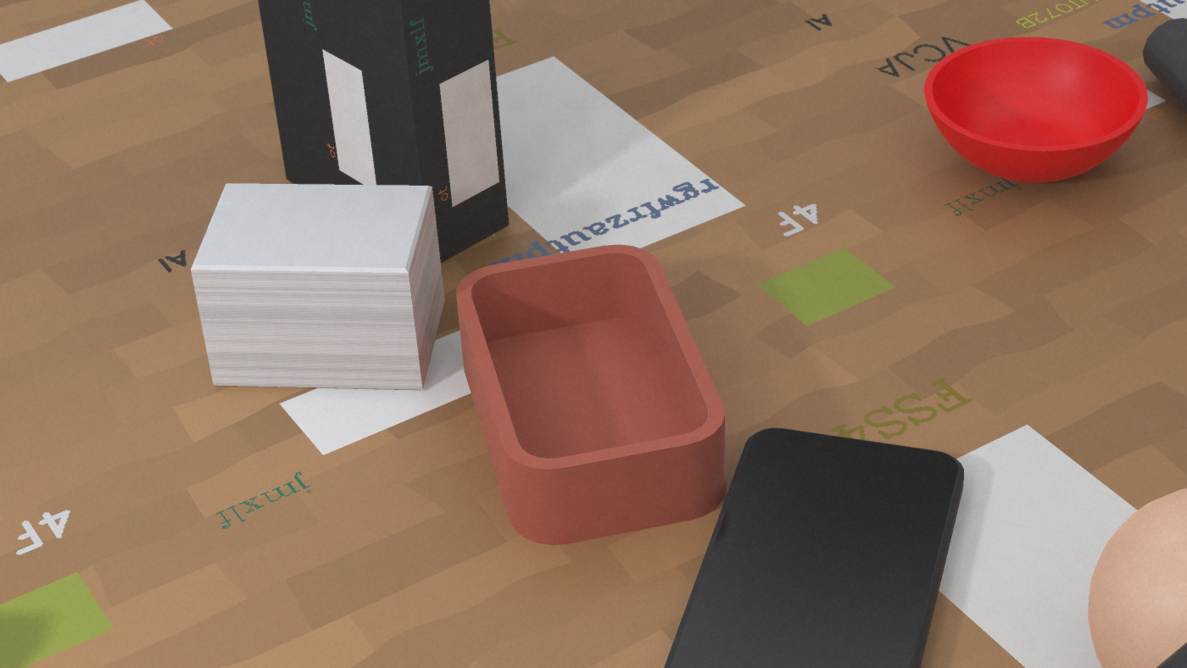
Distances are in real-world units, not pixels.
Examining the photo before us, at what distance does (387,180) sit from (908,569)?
0.808ft

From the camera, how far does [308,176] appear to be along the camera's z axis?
0.819 meters

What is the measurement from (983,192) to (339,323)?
0.247 m

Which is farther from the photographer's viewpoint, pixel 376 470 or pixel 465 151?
pixel 465 151

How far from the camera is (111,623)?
25.48 inches

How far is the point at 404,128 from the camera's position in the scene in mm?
751

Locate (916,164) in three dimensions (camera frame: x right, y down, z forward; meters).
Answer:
(0.120, -0.063, 0.821)

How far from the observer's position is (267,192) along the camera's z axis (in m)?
0.737

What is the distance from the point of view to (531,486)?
65.2 centimetres

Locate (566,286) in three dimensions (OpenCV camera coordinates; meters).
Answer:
(-0.009, -0.016, 0.737)

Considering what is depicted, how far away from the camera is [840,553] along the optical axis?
0.644m

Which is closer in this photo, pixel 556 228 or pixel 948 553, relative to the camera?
pixel 948 553

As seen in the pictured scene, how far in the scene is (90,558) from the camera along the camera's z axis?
0.670 metres

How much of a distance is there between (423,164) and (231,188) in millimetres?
66

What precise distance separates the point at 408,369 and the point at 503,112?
176 mm

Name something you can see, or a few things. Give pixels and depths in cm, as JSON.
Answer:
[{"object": "bowl", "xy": [1034, 106], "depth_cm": 83.7}, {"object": "tray", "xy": [590, 390], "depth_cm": 71.9}]

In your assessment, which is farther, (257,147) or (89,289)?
(257,147)

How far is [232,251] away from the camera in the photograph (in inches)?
27.96
